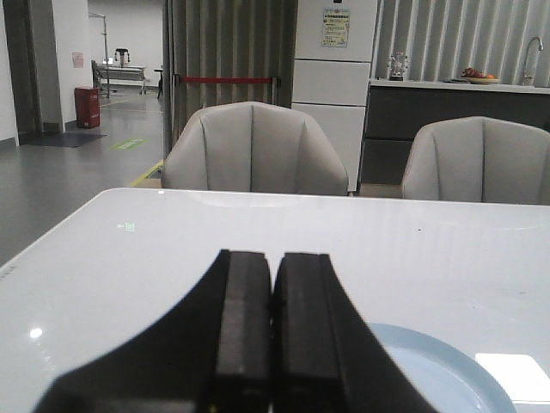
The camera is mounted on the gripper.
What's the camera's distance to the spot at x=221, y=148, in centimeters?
115.6 centimeters.
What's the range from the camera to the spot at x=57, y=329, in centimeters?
It's about 44.0 centimeters away.
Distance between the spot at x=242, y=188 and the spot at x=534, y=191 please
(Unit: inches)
It's about 29.5 inches.
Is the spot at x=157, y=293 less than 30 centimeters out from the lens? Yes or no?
No
